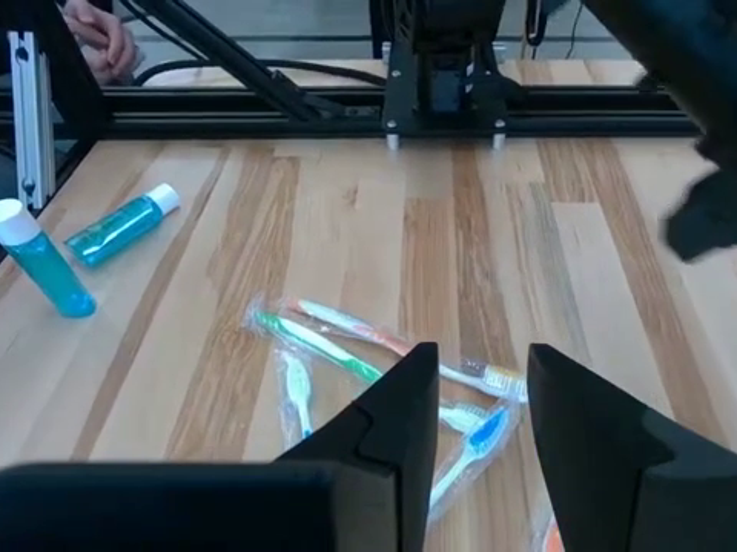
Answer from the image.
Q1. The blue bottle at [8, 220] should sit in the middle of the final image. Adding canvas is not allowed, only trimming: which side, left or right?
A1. right

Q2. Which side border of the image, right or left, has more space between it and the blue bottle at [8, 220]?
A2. right

